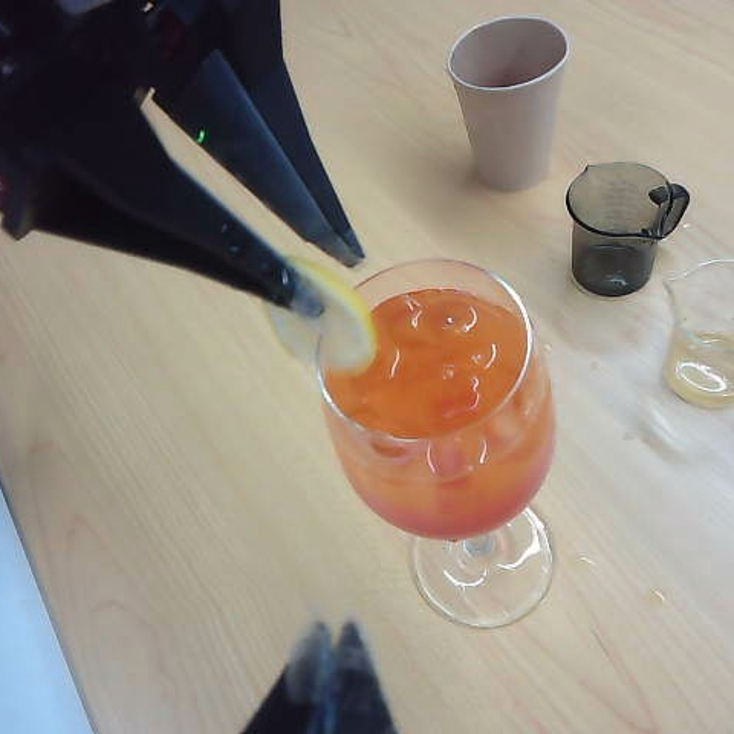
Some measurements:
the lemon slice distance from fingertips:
0.122 m.
